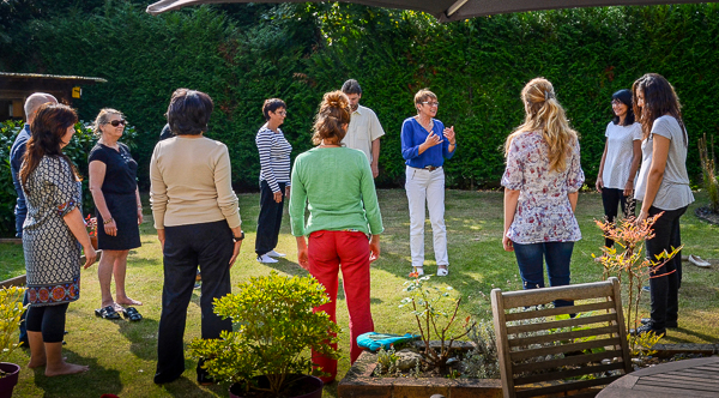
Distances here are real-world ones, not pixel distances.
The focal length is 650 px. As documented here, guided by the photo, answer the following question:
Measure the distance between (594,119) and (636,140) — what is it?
21.2ft

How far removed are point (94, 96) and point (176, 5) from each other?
1208 cm

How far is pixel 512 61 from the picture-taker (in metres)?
12.6

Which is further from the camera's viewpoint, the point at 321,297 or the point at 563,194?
the point at 563,194

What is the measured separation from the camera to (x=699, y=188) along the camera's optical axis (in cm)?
1237

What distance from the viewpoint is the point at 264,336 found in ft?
10.1

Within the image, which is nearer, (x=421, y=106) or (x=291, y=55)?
(x=421, y=106)

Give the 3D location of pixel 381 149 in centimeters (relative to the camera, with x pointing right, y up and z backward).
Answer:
(46, 103, -1345)

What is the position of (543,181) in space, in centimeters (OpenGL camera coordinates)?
(117, 11, -414)

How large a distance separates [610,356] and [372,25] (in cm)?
1100

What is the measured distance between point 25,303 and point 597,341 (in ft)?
13.2

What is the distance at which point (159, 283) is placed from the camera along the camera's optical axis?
22.2 ft

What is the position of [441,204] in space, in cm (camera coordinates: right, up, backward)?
(84, -6, -668)

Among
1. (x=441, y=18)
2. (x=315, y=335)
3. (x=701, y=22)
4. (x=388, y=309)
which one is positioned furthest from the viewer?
(x=701, y=22)

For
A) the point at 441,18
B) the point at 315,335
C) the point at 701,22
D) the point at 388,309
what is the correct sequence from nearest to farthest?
the point at 315,335, the point at 441,18, the point at 388,309, the point at 701,22

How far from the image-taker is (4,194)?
9.13m

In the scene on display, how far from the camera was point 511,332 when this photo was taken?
2.64 metres

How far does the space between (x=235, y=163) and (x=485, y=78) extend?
5.50 metres

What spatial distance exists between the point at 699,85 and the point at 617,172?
21.8ft

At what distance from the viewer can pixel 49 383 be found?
13.8 ft

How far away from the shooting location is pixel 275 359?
3.04m

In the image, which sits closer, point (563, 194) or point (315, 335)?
point (315, 335)

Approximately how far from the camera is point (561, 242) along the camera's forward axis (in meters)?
4.16
